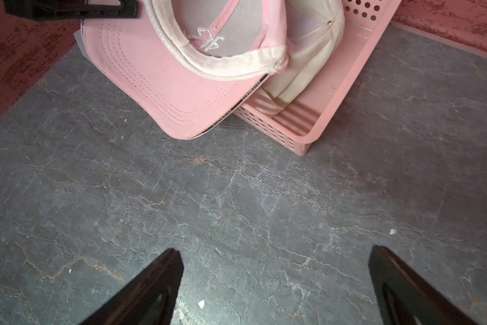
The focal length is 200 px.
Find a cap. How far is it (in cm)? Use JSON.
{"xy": [190, 57], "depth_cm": 23.1}
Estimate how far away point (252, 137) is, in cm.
30.8
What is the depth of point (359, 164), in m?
0.27
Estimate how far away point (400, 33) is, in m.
0.33
